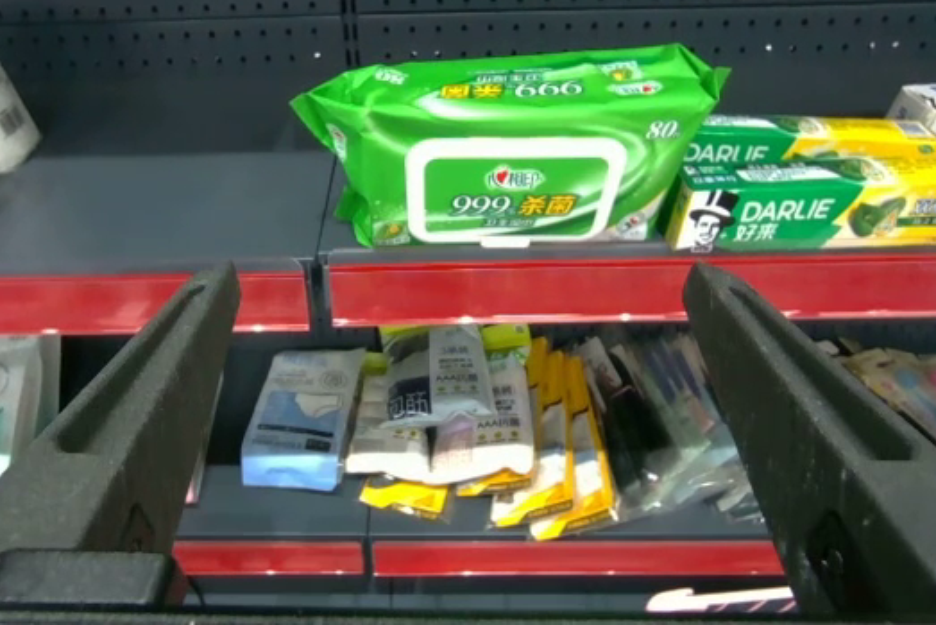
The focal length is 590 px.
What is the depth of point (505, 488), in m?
0.73
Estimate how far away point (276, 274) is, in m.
0.38
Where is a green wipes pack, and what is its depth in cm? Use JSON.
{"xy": [509, 151], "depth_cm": 31.8}
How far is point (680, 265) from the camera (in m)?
0.39
